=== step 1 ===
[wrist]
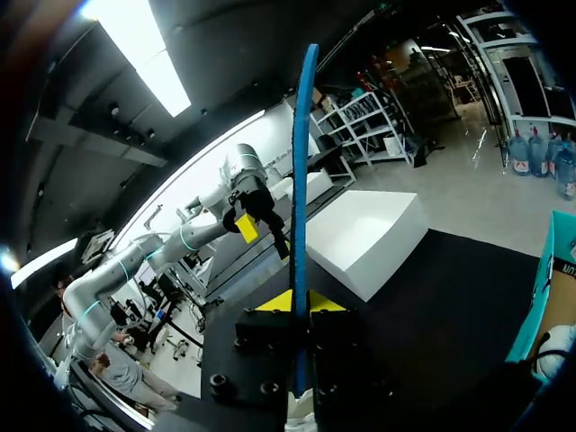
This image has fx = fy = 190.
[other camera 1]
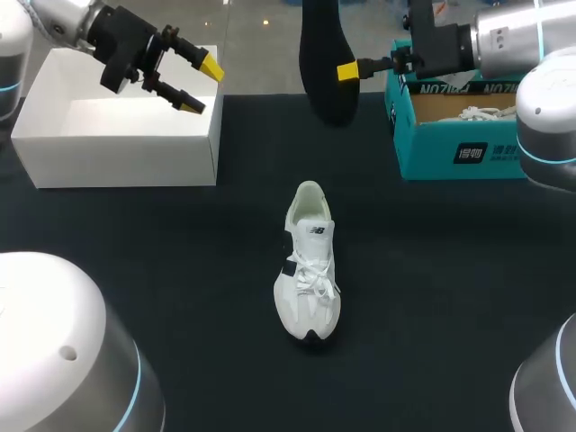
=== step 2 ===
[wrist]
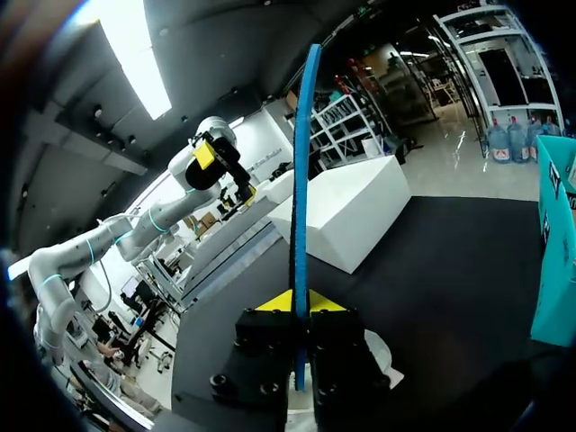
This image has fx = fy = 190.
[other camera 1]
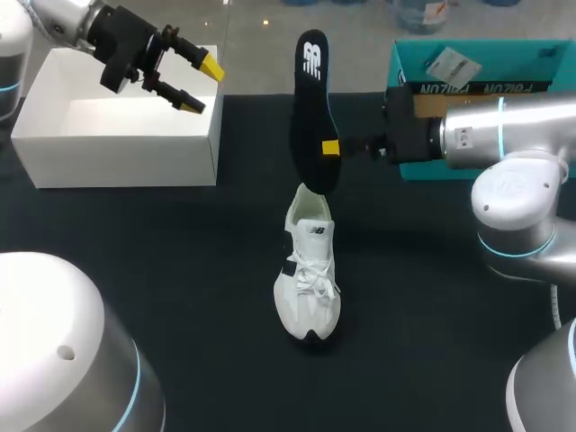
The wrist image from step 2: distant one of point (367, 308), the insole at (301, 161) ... point (367, 308)
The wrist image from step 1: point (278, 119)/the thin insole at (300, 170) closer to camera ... the thin insole at (300, 170)
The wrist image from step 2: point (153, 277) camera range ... 5.0ft
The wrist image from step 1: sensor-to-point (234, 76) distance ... 9.6ft
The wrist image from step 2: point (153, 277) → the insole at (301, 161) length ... 7.3ft
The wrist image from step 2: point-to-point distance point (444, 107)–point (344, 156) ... 14.6ft
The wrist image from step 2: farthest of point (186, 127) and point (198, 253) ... point (186, 127)
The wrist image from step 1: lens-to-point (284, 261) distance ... 3.0ft
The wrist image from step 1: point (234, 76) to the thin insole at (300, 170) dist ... 14.4ft
